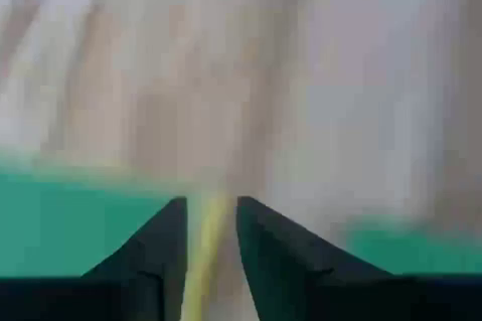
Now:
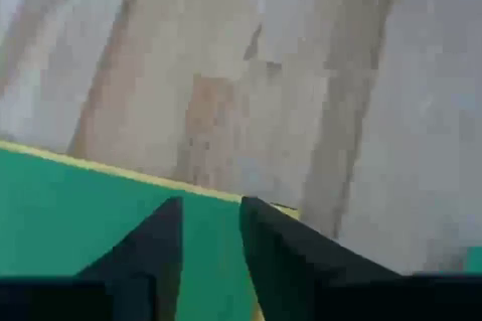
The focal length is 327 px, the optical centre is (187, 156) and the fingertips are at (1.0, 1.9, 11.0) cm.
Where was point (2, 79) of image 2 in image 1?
out of view
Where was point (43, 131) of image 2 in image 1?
[22, 138]
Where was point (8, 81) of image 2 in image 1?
out of view
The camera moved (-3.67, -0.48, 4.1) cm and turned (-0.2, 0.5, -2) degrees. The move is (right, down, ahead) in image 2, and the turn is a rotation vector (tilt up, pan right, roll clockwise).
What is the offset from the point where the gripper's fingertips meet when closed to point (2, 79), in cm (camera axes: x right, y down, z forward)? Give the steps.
Same point in image 1: out of view, so can't triangulate
Depth ~ 22.4 cm
Right of the camera = (x - centre x) * depth / focal length = (2 - 187) * 22.4 / 327 = -12.7 cm
Down from the camera = (y - centre y) * depth / focal length = (79 - 156) * 22.4 / 327 = -5.3 cm
Offset = (right, down, depth) - fingertips = (-12.7, -5.3, 22.4) - (1.0, 1.9, 11.0) = (-13.7, -7.2, 11.4) cm
Would closing now pinch that exact spot? no
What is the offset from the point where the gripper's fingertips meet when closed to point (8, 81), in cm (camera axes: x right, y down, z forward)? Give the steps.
Same point in image 1: out of view, so can't triangulate
Depth ~ 22.2 cm
Right of the camera ~ -12.3 cm
Down from the camera ~ -5.2 cm
Offset = (right, down, depth) - fingertips = (-12.3, -5.2, 22.2) - (1.0, 1.9, 11.0) = (-13.3, -7.1, 11.2) cm
Would closing now pinch that exact spot? no
